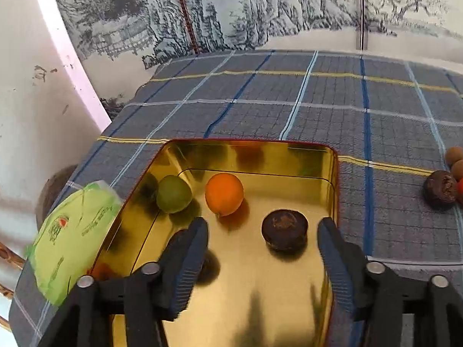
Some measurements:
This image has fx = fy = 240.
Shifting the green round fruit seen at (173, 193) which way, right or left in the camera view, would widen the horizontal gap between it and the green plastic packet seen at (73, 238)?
right
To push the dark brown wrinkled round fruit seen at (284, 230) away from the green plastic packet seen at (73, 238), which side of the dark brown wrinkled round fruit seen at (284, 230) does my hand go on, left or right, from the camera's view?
left
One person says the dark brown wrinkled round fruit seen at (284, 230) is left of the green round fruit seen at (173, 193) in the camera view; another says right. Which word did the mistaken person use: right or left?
left
